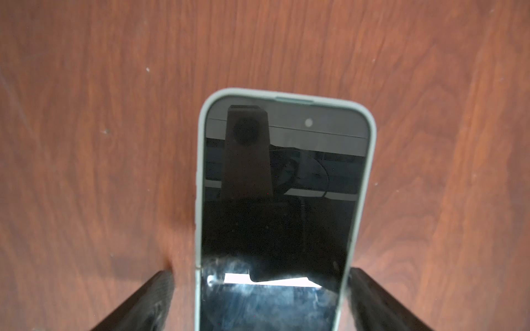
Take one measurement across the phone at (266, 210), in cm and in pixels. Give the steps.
Actual size ≈ 8.2 cm
Opposite edges: (195, 208), (361, 214)
Size in the image = √((361 - 195)² + (214 - 208)²) = 166 px
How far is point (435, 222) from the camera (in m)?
0.106
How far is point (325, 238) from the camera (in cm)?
9.3
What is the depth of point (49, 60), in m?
0.077
